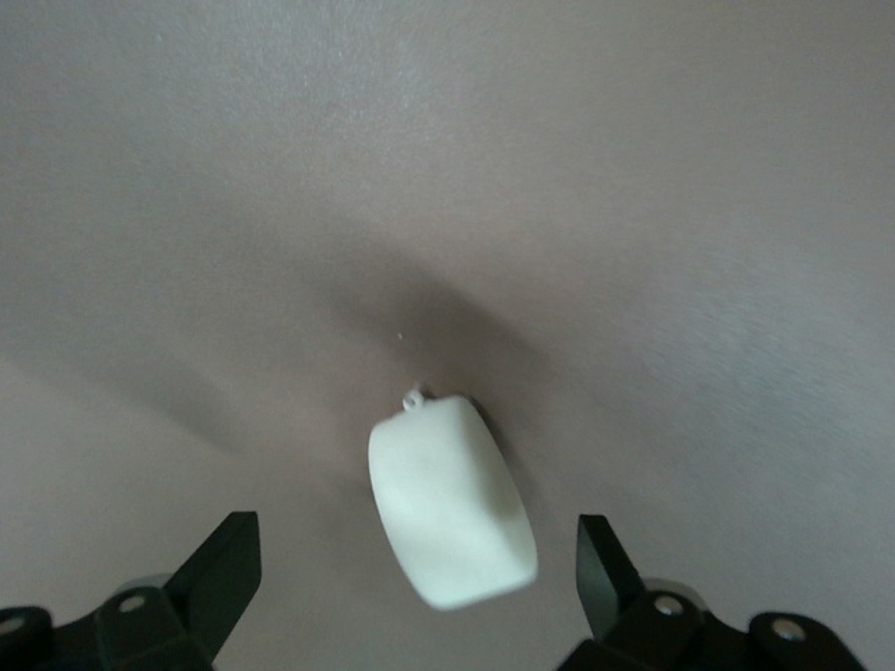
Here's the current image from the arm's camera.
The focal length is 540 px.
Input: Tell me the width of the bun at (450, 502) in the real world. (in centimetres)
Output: 4.2 centimetres.
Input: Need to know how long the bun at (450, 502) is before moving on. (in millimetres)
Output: 69 millimetres.
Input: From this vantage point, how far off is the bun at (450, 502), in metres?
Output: 0.157 metres.
